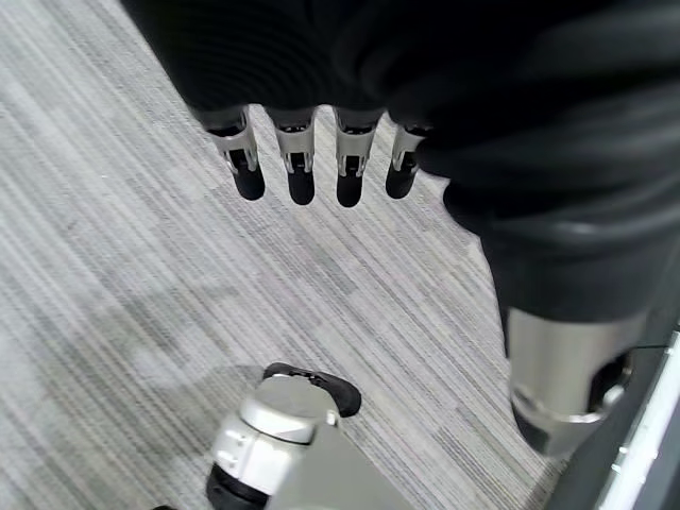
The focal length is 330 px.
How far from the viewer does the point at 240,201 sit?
653mm

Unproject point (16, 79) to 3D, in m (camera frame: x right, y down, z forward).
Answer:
(-0.595, -0.352, 0.587)

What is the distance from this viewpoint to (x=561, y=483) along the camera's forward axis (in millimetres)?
657

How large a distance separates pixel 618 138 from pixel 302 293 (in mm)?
621

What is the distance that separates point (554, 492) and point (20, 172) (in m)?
1.137

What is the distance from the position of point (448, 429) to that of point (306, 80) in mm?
724

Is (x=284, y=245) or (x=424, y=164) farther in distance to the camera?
(x=284, y=245)

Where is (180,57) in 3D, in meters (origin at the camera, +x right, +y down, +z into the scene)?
(-0.034, -0.044, 0.067)

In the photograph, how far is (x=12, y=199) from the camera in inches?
21.38

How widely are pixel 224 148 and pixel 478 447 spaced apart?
744 millimetres

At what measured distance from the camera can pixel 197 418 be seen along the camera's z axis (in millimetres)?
546

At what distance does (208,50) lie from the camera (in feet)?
0.213

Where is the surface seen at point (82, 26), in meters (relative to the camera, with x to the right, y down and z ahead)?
(-0.521, -0.489, 0.646)

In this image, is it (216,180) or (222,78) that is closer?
(222,78)

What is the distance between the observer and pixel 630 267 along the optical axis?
4.6 centimetres

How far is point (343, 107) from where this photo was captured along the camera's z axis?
8.6 cm

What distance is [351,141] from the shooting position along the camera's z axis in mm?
136

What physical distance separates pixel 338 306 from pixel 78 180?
0.512 metres

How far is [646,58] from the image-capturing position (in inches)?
1.82

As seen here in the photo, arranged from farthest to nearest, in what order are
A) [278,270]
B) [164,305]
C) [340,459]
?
1. [278,270]
2. [164,305]
3. [340,459]

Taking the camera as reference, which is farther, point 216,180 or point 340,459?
point 216,180

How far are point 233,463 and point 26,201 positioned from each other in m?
0.592

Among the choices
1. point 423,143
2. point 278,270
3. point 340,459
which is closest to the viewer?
point 423,143
